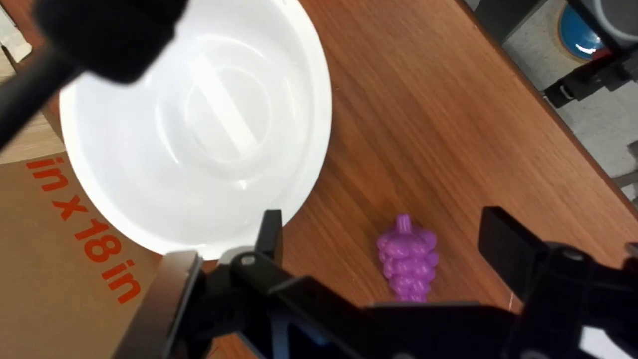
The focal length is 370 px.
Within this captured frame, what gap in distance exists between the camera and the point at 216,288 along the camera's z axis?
4.32 inches

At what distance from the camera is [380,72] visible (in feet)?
0.927

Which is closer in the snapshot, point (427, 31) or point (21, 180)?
point (427, 31)

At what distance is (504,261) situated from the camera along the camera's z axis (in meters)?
0.141

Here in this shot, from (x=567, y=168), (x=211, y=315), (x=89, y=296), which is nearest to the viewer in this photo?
(x=211, y=315)

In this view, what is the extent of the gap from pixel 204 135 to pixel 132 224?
0.096 metres

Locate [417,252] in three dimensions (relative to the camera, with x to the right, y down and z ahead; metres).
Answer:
(0.068, 0.050, 0.253)

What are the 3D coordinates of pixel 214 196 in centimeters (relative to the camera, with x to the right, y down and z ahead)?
(-8.8, 1.3, 30.4)

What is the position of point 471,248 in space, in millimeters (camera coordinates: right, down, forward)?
(117, 51, 281)

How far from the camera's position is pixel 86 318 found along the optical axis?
0.290 metres

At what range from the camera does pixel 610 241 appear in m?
0.256

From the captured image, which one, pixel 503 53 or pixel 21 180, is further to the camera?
pixel 21 180

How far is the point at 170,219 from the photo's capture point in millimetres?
284

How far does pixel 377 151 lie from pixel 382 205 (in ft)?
0.144

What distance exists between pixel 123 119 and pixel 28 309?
0.518 ft

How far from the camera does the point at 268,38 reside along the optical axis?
0.932ft

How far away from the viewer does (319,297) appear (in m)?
0.089

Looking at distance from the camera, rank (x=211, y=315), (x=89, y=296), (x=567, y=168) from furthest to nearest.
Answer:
1. (x=89, y=296)
2. (x=567, y=168)
3. (x=211, y=315)

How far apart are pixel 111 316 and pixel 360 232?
0.716 ft

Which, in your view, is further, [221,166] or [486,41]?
[221,166]

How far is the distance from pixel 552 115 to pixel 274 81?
0.684 feet

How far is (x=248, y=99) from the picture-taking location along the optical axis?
12.18 inches

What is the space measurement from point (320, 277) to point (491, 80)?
0.672ft
